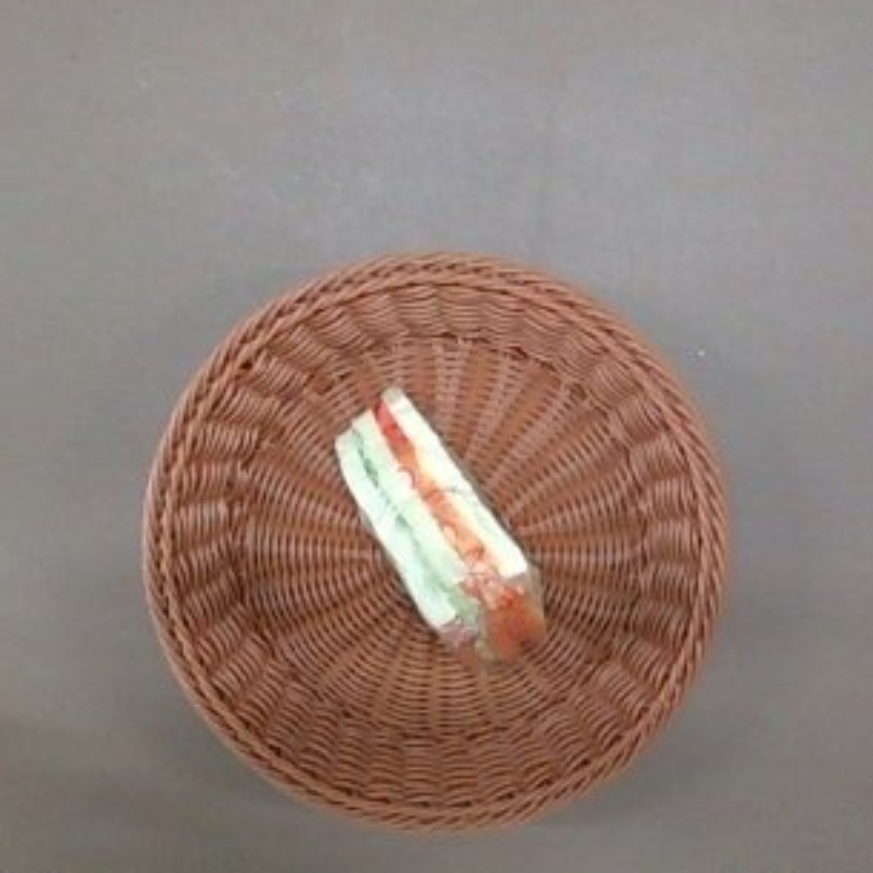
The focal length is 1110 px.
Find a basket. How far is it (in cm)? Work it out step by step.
Position in the image: (224, 656)
Edge pixels: (144, 542), (728, 542)
Span in the image = 728 - 144 = 584 px
Actual span ≈ 29.2 cm
Distance from the camera = focal length * actual span / span in the image = 1110 * 29.2 / 584 = 55.5 cm
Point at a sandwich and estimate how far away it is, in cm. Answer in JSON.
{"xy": [439, 533], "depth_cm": 50.5}
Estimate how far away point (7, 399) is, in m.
0.60
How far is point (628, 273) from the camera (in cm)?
58.4
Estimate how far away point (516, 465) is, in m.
0.59
